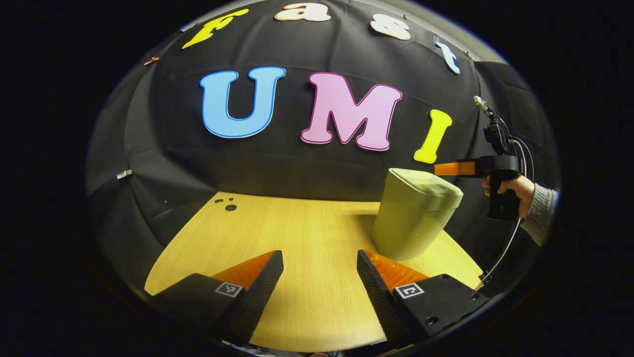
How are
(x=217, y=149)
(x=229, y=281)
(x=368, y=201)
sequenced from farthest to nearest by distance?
(x=368, y=201)
(x=217, y=149)
(x=229, y=281)

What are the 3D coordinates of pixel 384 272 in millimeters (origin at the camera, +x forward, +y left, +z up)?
(97, -51, -78)

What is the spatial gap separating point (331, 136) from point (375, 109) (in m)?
0.199

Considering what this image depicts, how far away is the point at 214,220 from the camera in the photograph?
0.513m

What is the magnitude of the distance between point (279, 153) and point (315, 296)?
53.5 cm

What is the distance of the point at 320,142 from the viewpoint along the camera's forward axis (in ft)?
1.783

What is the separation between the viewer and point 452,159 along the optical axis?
612 mm

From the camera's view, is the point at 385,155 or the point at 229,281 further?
the point at 385,155

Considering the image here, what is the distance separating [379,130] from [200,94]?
0.684m

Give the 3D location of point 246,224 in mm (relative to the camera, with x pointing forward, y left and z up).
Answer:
(533, 268, -175)

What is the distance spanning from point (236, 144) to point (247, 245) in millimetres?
404

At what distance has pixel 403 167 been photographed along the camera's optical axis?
2.025 ft

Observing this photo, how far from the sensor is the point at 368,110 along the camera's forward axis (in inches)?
19.20

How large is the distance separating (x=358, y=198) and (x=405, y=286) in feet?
2.153

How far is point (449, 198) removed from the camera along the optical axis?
30.0 centimetres

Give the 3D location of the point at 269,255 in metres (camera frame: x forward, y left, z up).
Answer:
(0.130, 0.046, -0.076)

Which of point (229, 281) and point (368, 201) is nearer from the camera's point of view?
point (229, 281)

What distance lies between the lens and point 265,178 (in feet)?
2.087

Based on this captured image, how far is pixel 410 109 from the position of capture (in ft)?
1.572

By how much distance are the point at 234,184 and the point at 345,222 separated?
1.715 ft

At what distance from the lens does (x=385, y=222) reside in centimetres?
45.1

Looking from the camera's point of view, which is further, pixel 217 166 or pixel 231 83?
pixel 217 166

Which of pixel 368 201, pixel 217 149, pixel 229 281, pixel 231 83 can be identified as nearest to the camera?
pixel 229 281
